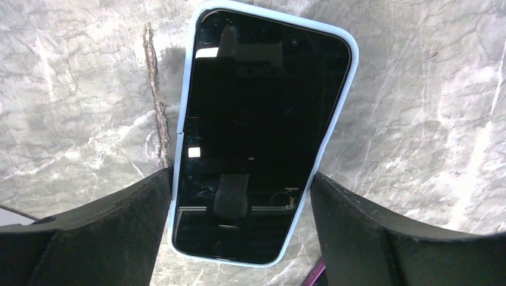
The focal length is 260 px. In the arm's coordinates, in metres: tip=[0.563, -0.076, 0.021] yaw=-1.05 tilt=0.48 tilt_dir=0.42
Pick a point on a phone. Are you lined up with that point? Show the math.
Phone: pixel (271, 62)
Going straight down, the gripper lands at: (241, 174)
Error right in the picture ≈ 0.013 m
Error up in the picture ≈ 0.063 m
Picture right, in the arm's axes = (cos(yaw), sin(yaw)) = (cos(-1.05), sin(-1.05)) = (0.498, -0.867)
Picture up, in the arm's axes = (-sin(yaw), cos(yaw)) = (0.867, 0.498)
Move = error right × picture right + error up × picture up = 0.013 × (0.498, -0.867) + 0.063 × (0.867, 0.498) = (0.061, 0.020) m
New position = tip + move = (0.563, -0.076) + (0.061, 0.020) = (0.624, -0.056) m
Length of the move = √(0.061² + 0.020²) = 0.064 m
Lined up (within 0.02 m)? 0.064 ≥ 0.02, so no
